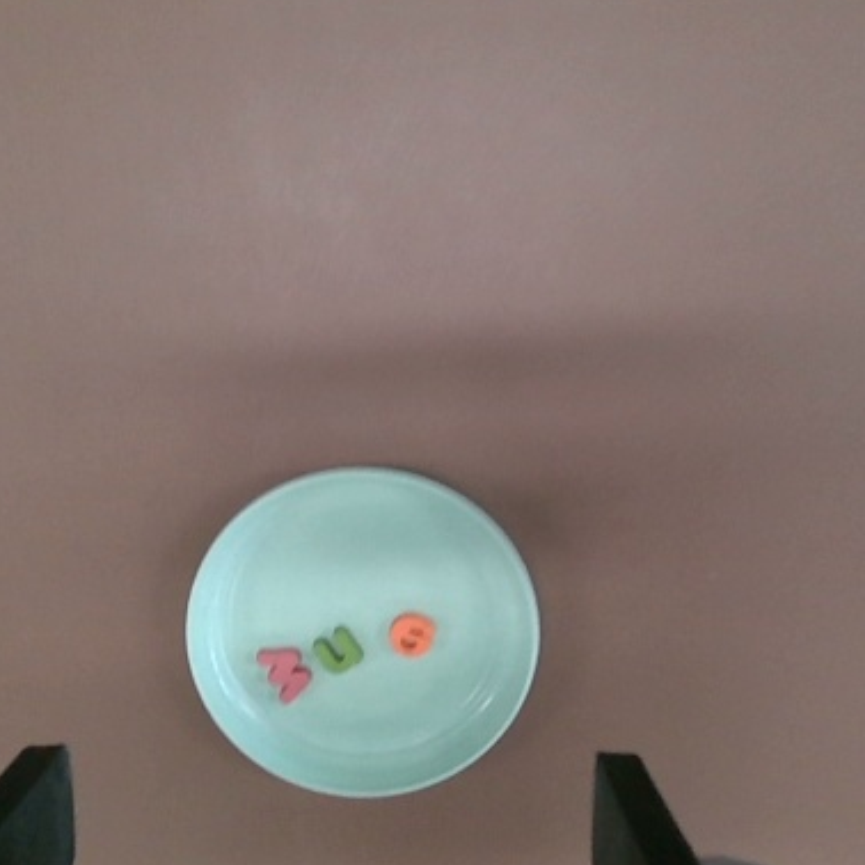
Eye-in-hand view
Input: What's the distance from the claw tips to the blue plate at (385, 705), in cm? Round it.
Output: 38
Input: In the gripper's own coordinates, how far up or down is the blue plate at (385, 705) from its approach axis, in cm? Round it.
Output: down 14
